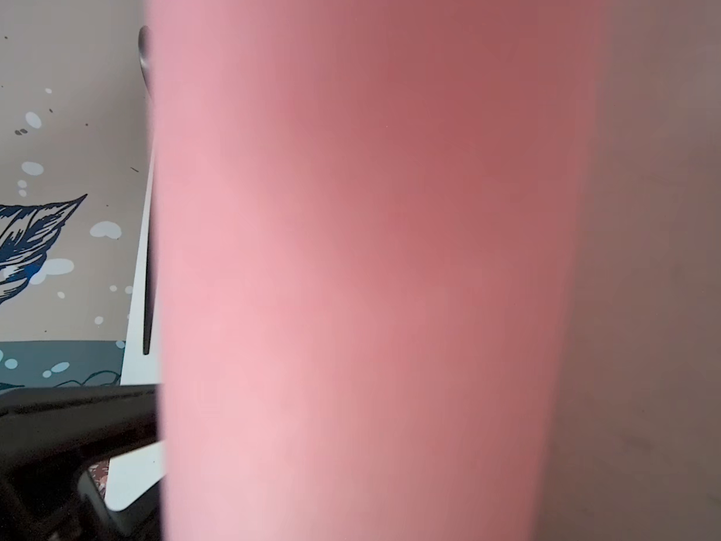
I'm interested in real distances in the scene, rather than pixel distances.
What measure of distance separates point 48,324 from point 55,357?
3.4cm

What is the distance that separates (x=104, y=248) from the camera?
0.374 meters

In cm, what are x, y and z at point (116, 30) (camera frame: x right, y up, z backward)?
(-21.8, 19.8, -33.9)

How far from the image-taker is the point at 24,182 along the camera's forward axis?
1.053ft

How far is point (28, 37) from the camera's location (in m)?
0.303

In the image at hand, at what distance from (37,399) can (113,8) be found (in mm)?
366

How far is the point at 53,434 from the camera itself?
0.085 metres

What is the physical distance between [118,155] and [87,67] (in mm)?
71

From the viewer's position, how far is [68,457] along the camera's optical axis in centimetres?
8.5

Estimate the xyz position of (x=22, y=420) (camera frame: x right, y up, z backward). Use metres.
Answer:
(-0.084, -0.035, -0.086)

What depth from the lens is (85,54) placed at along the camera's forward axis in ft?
1.080

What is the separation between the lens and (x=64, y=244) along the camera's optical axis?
1.154 ft

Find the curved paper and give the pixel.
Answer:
(359,314)

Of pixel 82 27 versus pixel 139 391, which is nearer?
pixel 139 391

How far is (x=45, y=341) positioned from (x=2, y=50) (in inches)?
9.50

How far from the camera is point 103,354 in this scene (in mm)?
396
